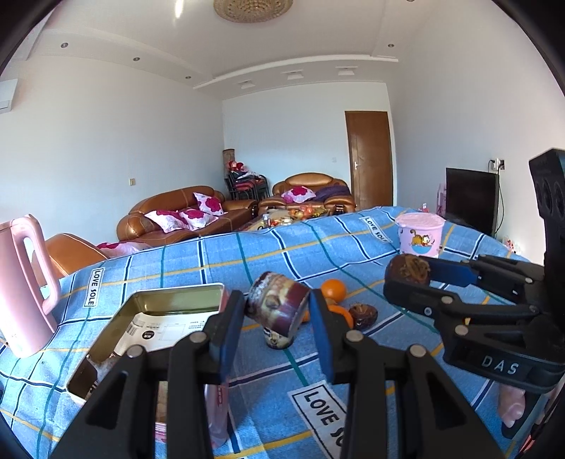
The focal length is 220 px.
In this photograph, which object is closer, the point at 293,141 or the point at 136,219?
the point at 136,219

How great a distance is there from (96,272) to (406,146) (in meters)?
4.195

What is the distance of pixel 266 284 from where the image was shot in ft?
0.386

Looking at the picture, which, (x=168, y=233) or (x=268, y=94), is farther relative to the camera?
(x=268, y=94)

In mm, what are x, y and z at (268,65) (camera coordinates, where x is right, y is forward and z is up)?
(-127, 2745, 2972)

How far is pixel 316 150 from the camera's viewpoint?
3.895 metres

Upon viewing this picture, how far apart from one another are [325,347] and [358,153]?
4.370m

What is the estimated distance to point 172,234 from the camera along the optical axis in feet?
6.332

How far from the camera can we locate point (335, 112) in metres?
3.566

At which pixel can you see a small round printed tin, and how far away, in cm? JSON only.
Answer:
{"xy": [275, 311], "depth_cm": 11.0}

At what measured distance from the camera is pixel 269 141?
4.046m

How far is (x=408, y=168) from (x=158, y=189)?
13.289 ft

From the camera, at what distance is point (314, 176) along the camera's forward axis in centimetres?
374.3

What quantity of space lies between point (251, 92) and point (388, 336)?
490.3 centimetres

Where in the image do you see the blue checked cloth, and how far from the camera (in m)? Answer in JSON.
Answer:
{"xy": [219, 257], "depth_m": 0.392}

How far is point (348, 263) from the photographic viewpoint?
38.8 centimetres

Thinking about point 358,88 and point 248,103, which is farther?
point 248,103

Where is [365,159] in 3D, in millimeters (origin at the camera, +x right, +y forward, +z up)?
(1751, 3748, 1617)

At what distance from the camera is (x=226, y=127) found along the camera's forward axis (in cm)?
414.8
